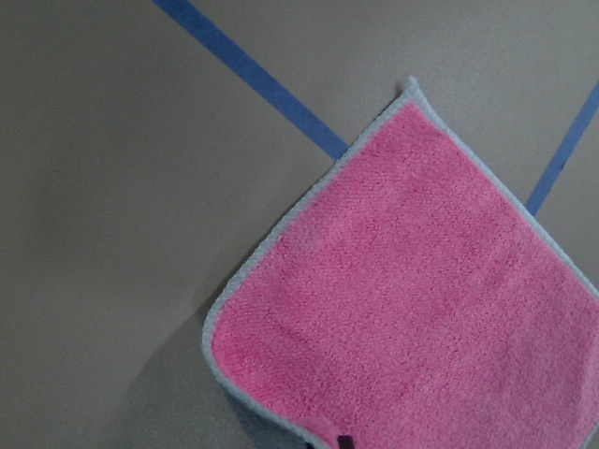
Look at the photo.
So how far is the spot at pixel <121, 132> from the spot at pixel <68, 318>?
A. 5 in
B. 3 in
C. 7 in
D. 10 in
B. 3 in
I want to know how far the spot at pixel <68, 318> is from the camera.
A. 7 in
B. 4 in
C. 2 in
D. 1 in
A. 7 in
Tell me which of the spot at pixel <507, 303> and the spot at pixel <121, 132> is more distant from the lens.
A. the spot at pixel <507, 303>
B. the spot at pixel <121, 132>
A. the spot at pixel <507, 303>
How far does the spot at pixel <113, 282> lie from the point of view of this shot?
A. 8 in
B. 1 in
C. 2 in
D. 4 in
A. 8 in
